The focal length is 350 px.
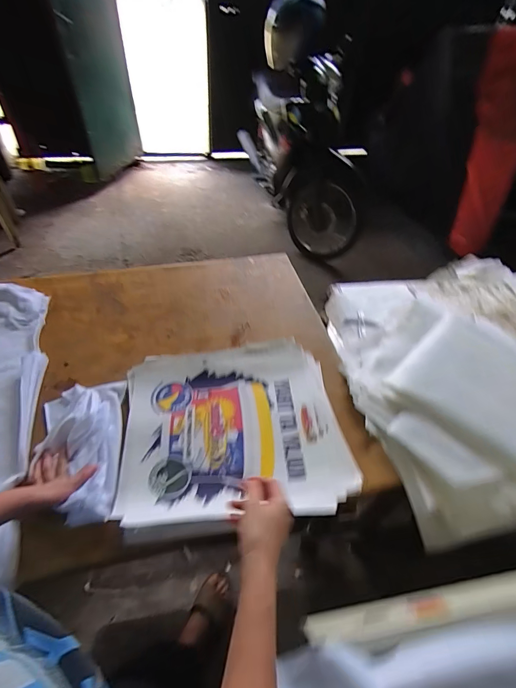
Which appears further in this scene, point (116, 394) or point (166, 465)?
point (116, 394)

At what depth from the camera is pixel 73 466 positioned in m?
0.63

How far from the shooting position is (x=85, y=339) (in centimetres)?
85.2

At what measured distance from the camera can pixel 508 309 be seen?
107.0cm

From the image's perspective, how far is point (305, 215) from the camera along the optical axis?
2278 millimetres

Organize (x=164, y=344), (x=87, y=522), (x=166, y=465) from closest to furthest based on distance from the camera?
(x=87, y=522)
(x=166, y=465)
(x=164, y=344)

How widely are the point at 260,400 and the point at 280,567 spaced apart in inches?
29.06

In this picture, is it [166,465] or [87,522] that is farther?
[166,465]

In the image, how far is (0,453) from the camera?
26.44 inches

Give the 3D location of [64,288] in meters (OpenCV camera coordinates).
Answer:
(-0.528, -0.152, 0.962)

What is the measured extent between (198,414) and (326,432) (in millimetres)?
261

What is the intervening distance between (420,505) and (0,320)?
1.01 meters

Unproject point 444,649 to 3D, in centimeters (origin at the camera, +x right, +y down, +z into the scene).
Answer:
(20.5, 33.4, 38.5)

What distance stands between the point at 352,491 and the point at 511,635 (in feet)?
0.88

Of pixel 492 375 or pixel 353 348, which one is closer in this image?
pixel 492 375

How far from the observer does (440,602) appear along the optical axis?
0.44m

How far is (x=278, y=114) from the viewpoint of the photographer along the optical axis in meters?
2.40

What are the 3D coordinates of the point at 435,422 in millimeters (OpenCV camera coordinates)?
(351, 154, 694)

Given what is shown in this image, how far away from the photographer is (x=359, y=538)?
1.10 m

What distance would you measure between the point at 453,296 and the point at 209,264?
773mm

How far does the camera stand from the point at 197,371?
77.8 centimetres

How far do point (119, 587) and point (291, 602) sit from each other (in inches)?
21.85

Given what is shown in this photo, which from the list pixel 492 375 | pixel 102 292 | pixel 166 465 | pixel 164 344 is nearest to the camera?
pixel 166 465
